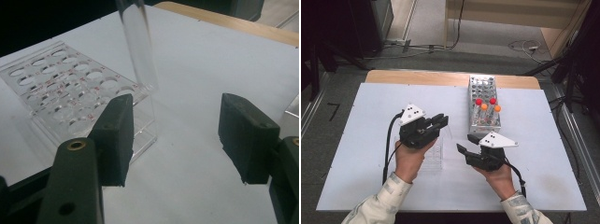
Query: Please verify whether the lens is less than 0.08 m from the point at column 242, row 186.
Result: No.
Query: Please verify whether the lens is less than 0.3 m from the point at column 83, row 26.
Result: No.
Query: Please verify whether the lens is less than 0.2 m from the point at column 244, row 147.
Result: Yes.
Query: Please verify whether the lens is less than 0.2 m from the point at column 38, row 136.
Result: No.
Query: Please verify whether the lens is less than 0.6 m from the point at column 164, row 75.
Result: Yes.
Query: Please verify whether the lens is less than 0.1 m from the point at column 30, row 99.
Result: No.
